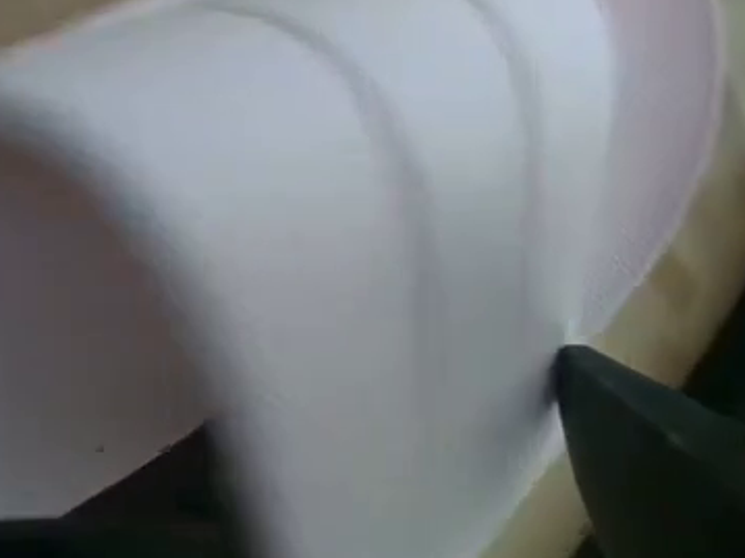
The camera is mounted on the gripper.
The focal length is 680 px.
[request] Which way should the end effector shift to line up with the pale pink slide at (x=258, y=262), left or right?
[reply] left
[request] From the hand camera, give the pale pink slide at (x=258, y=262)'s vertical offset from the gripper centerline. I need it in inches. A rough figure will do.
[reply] 1 up
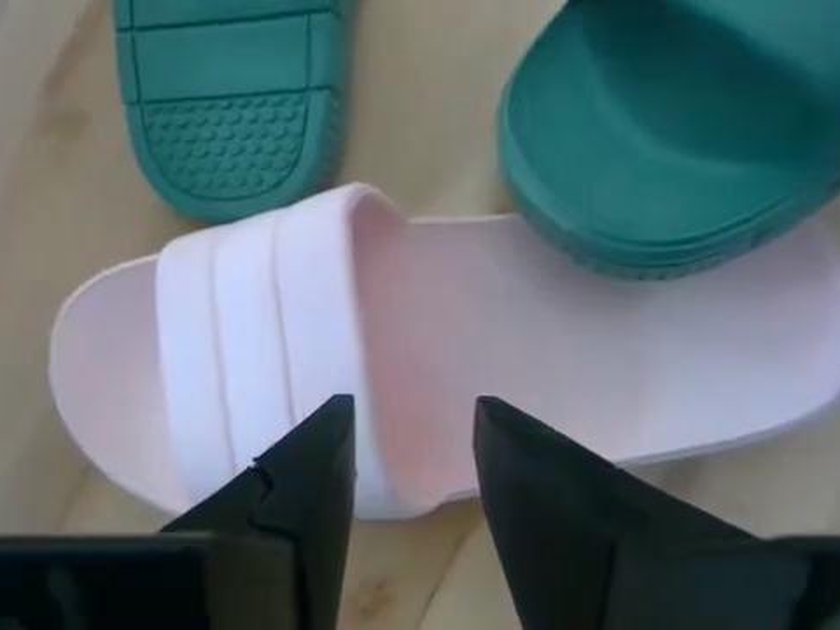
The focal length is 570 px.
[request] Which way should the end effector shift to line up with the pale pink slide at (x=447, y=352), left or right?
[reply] right
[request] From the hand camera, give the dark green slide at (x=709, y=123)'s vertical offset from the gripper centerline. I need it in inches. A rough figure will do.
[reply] 2 up
